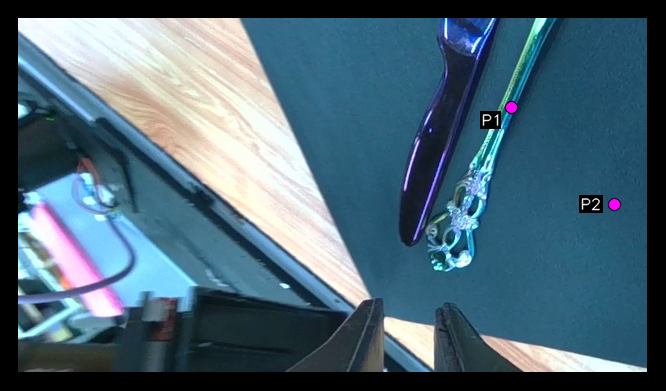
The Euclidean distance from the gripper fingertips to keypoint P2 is 8.2 centimeters.
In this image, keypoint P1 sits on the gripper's right.
